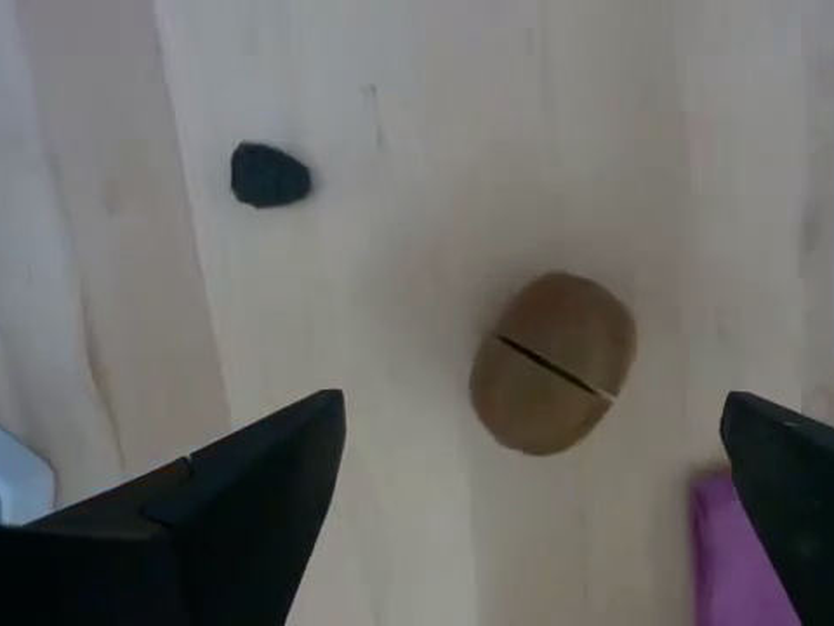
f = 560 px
Query: What advance is still needed to bring the fingertips level with the brown kiwi?
Result: roughly 6.9 cm
Query: Left or right of the claw is the brown kiwi?
Result: right
